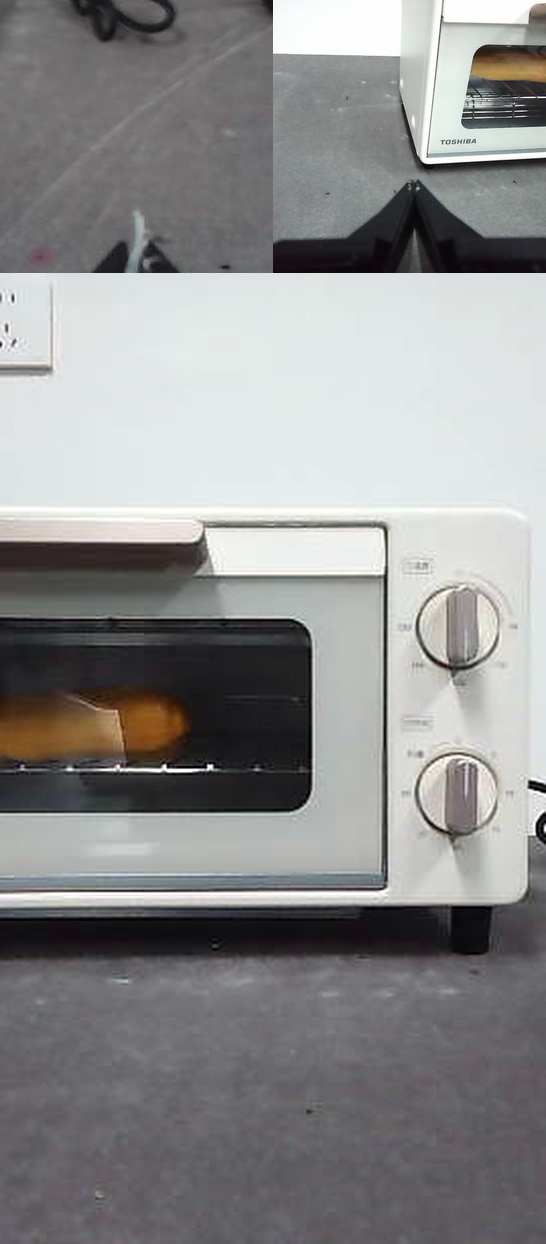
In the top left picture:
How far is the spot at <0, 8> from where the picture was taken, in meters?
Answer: I'd estimate 0.553 m.
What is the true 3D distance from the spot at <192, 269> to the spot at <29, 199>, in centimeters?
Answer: About 9.9 cm apart.
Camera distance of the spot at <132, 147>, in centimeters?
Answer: It's 36.9 cm away.
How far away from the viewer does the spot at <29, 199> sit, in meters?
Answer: It's roughly 0.327 m from the lens.
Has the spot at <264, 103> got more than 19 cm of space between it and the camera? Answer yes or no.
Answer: yes
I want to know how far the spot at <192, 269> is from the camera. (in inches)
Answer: Maybe 11.2 in.
